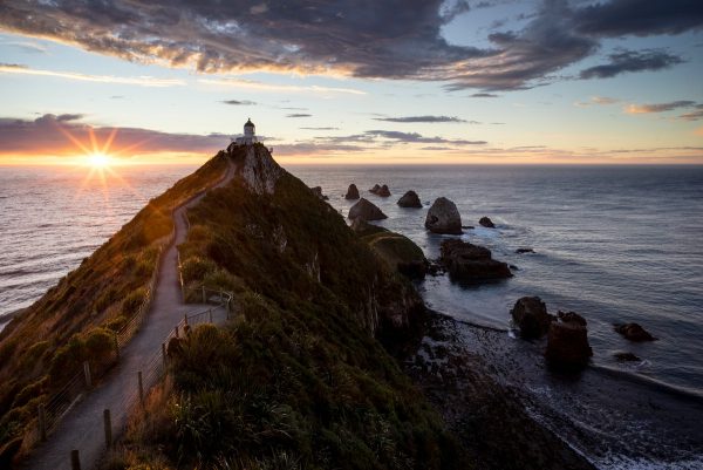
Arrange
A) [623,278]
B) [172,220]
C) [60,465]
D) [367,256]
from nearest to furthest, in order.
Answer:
[60,465]
[172,220]
[367,256]
[623,278]

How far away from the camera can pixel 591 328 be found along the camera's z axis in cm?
4722

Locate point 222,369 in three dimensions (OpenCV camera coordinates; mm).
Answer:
(-3430, 3570, 11234)

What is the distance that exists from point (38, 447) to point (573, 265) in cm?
7627

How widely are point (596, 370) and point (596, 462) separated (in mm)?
13254

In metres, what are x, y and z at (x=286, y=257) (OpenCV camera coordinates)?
(-5.48, 1.88, 35.75)

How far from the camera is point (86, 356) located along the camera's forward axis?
43.8ft

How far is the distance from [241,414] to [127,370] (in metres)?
5.62

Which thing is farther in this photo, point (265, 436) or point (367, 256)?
point (367, 256)

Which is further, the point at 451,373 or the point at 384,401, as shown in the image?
the point at 451,373

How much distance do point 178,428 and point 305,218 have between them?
43.7 m

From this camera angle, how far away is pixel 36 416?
36.8ft

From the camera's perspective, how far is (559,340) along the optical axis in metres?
39.7

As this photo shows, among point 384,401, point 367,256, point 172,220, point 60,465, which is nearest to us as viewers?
point 60,465

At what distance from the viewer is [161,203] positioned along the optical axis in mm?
52062

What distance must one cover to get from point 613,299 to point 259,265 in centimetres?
4796

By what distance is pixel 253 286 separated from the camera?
953 inches

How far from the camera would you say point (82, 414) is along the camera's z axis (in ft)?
35.2

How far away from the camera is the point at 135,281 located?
22469 millimetres

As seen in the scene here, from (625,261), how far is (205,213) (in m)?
69.2

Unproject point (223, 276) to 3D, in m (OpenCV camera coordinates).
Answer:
(-6.55, 2.09, 21.64)

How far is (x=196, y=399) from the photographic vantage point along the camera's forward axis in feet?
31.8

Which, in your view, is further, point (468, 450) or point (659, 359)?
point (659, 359)
